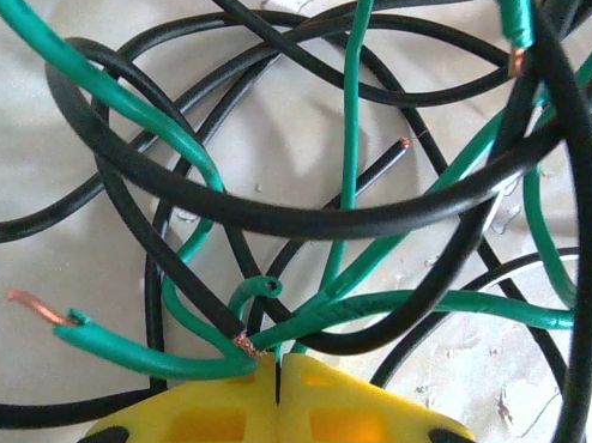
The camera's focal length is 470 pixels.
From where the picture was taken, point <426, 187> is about 11.8 cm away.
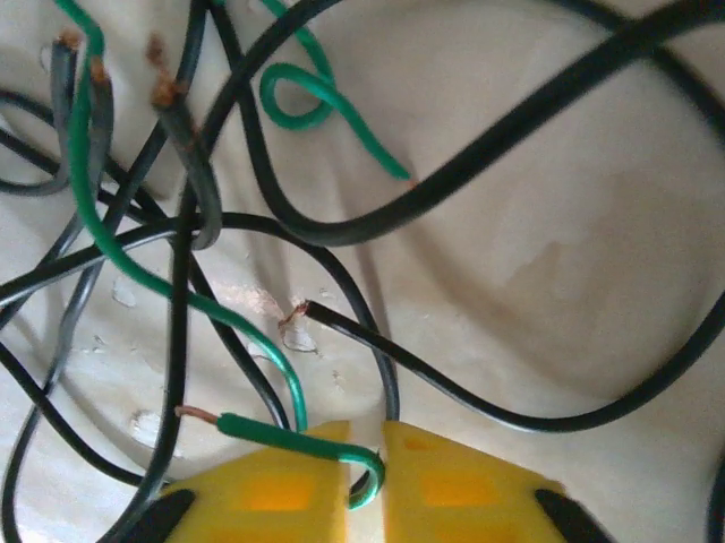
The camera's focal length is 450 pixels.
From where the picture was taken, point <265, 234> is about 9.9 cm away.
